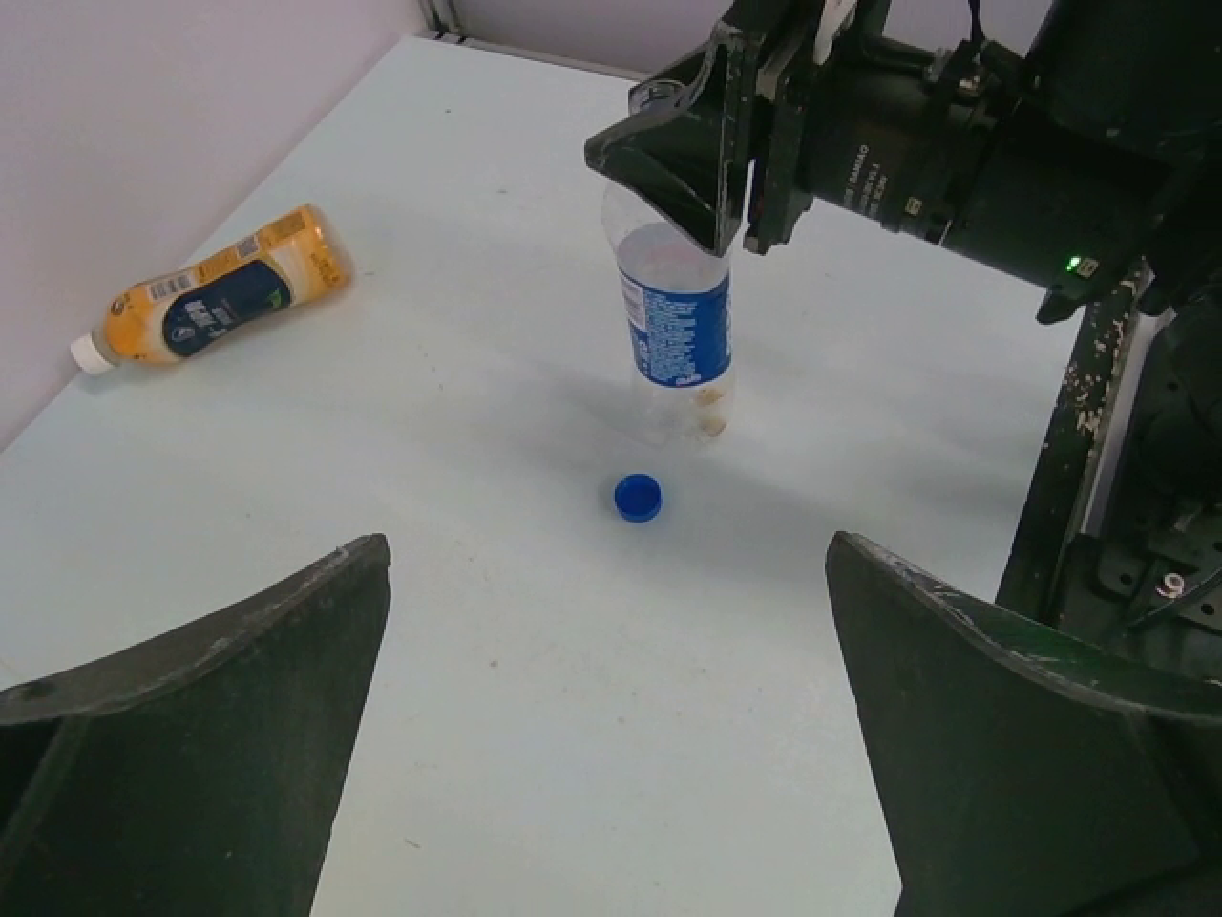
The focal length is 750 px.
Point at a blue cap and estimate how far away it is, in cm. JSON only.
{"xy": [638, 495], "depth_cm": 47.9}
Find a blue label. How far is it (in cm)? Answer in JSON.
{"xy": [680, 329], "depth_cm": 39.9}
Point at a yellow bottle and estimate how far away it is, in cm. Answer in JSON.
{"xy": [294, 258], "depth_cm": 56.7}
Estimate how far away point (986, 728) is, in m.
0.087
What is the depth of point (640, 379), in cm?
45.4
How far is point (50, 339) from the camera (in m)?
0.588
